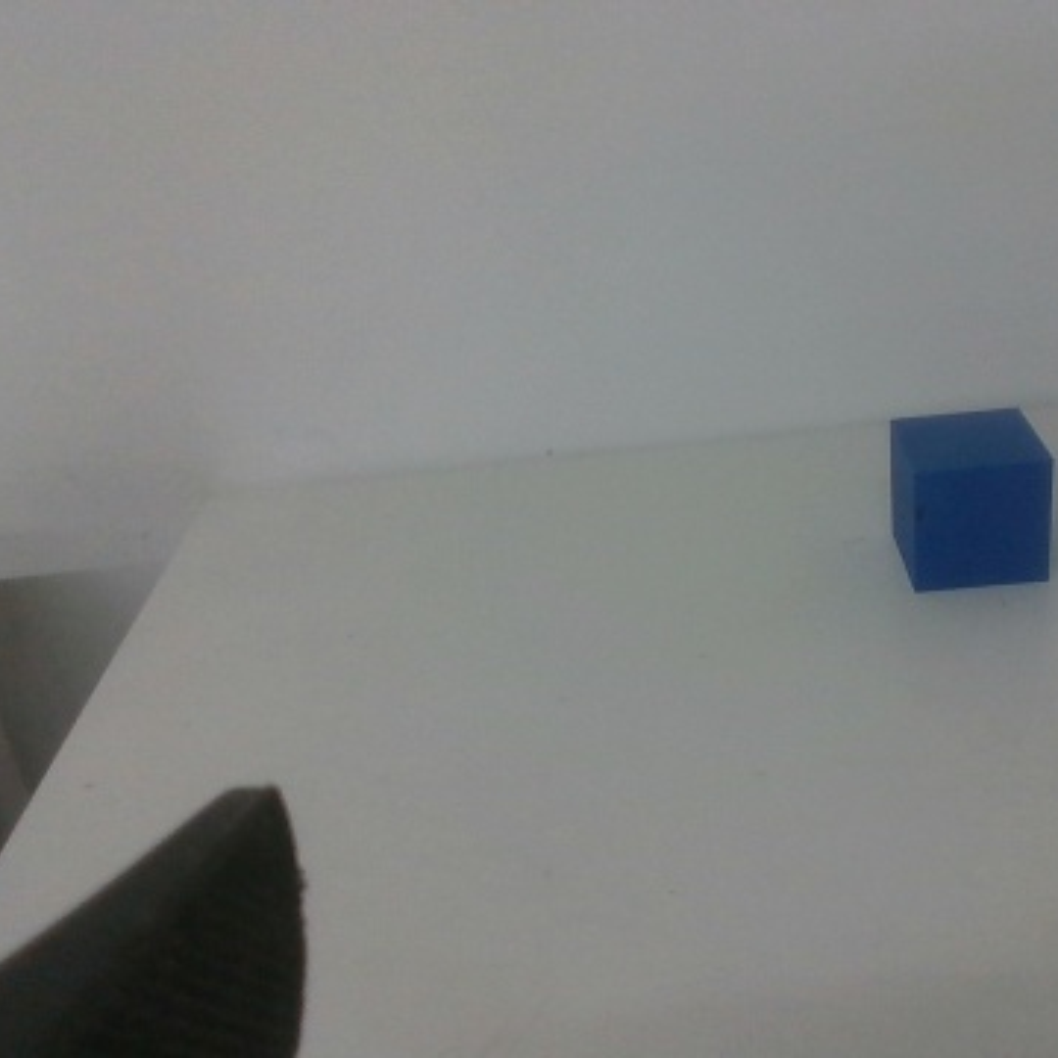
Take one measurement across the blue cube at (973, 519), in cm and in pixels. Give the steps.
Physical size ≈ 6.7 cm
Edges: (967, 412), (978, 582)
Size in the image = √((978 − 967)² + (582 − 412)²) = 170 px
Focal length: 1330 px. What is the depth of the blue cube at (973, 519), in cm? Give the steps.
Distance = focal length × physical size / size in the image = 1330 × 6.7 / 170 = 52.4 cm
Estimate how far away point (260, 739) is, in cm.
45.2
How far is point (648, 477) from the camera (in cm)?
61.4
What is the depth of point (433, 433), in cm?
63.2
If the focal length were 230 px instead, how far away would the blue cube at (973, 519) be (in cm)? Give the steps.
Distance = focal length × physical size / size in the image = 230 × 6.7 / 170 = 9.1 cm
